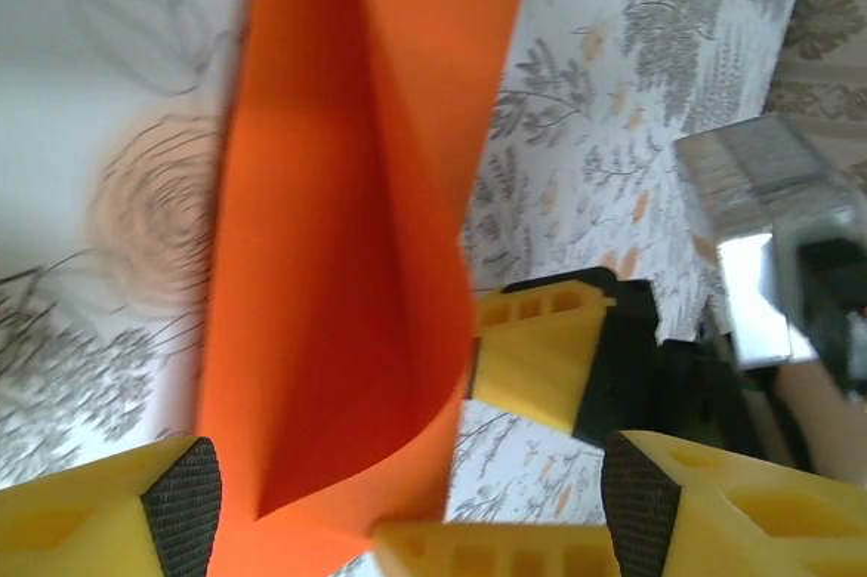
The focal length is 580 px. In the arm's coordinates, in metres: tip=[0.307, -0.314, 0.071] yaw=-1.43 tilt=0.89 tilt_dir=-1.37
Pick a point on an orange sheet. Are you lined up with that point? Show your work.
Orange sheet: at (385, 2)
Spot straight below the gripper: (219, 349)
Gap right in the image ≈ 0.057 m
Gap up in the image ≈ 0.069 m
Image right, in the arm's axes = (cos(yaw), sin(yaw)) = (cos(-1.43), sin(-1.43)) = (0.140, -0.990)
Image up, in the arm's axes = (-sin(yaw), cos(yaw)) = (0.990, 0.140)
Move = gap right × image right + gap up × image up = 0.057 × (0.140, -0.990) + 0.069 × (0.990, 0.140) = (0.076, -0.047) m
Goal = tip + move = (0.307, -0.314) + (0.076, -0.047) = (0.383, -0.361) m
Length of the move = √(0.076² + (-0.047)²) = 0.089 m
Lined up (within 0.02 m)? 0.089 ≥ 0.02, so no
